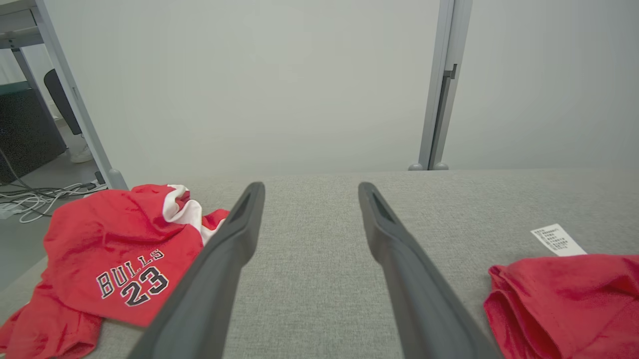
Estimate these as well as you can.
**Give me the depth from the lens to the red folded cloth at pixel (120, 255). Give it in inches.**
Its depth is about 9.4 in.

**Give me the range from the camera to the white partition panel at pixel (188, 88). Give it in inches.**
Its depth is about 25.3 in.

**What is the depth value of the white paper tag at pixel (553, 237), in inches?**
It's roughly 9.5 in from the lens.

